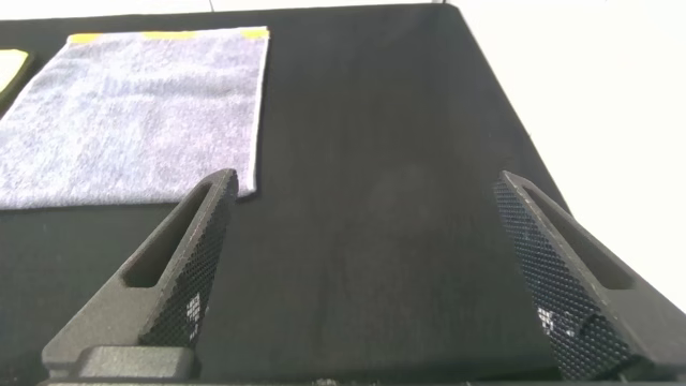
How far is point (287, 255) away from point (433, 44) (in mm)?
412

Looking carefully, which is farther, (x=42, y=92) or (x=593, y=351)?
(x=42, y=92)

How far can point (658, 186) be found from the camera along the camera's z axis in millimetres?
354

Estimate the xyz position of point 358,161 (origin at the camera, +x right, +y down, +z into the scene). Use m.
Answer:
(0.020, -0.039, 0.387)

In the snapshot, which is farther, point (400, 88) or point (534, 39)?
point (534, 39)

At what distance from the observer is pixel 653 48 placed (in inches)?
20.85

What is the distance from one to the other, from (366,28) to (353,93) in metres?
0.179

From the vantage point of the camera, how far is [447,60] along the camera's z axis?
510 mm

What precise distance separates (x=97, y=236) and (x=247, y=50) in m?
0.334

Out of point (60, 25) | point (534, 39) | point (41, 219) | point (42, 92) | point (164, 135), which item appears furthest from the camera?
point (60, 25)

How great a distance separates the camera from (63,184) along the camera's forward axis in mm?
370

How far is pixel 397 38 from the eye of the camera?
551mm

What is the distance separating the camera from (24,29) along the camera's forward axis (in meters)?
0.586

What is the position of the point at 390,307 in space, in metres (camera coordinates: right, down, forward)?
(0.041, 0.091, 0.285)

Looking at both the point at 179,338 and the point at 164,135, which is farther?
the point at 164,135

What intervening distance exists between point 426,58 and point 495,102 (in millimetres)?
129

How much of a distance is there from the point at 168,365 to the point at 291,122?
0.391 meters

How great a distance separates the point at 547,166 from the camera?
375 mm

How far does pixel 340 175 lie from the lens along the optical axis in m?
0.375

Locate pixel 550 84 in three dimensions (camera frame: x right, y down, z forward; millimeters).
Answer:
(286, -153, 470)

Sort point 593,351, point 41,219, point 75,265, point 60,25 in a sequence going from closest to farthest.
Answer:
point 593,351 < point 75,265 < point 41,219 < point 60,25

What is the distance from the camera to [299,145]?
0.406m

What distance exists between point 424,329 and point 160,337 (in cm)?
23.9
